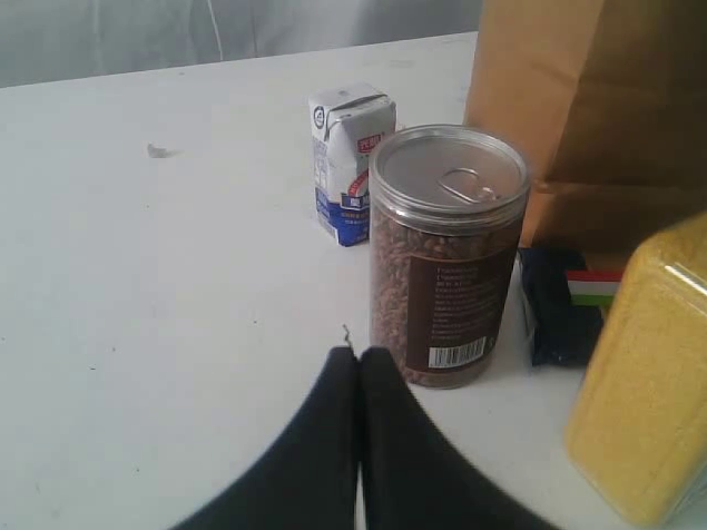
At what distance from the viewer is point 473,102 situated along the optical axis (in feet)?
1.265

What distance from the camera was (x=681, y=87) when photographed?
0.293 metres

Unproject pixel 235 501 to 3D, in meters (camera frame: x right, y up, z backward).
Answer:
(-0.014, -0.028, -0.066)

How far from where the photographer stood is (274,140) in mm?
520

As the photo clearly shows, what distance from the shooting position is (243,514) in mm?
63

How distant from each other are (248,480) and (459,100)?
56.3 centimetres

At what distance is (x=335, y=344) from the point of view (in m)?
0.328

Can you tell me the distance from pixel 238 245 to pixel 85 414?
152 mm

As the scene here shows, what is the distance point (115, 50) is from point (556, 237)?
0.633m

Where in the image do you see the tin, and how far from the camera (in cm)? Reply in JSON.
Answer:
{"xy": [447, 254], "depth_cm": 23.9}

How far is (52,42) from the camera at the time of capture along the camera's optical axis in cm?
69.9

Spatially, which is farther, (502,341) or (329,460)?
(502,341)

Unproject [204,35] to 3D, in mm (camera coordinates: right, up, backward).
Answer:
(-201, 310, -730)

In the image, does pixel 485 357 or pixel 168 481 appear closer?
pixel 168 481

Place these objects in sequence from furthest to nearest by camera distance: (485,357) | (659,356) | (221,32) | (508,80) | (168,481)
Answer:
1. (221,32)
2. (508,80)
3. (485,357)
4. (168,481)
5. (659,356)

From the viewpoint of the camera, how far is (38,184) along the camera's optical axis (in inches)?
18.35

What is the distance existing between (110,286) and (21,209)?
13.6cm

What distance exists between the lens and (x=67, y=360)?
0.321m
